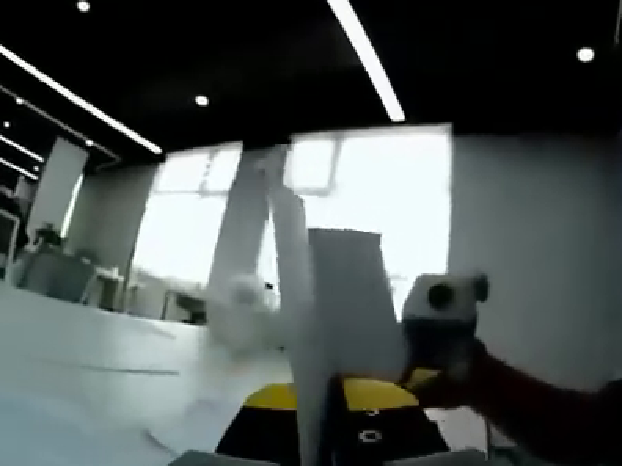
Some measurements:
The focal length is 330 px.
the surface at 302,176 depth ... 335.8 centimetres
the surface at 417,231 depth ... 256.6 centimetres
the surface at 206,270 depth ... 352.7 centimetres
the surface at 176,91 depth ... 341.1 centimetres
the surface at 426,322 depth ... 30.0 centimetres
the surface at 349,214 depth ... 293.5 centimetres
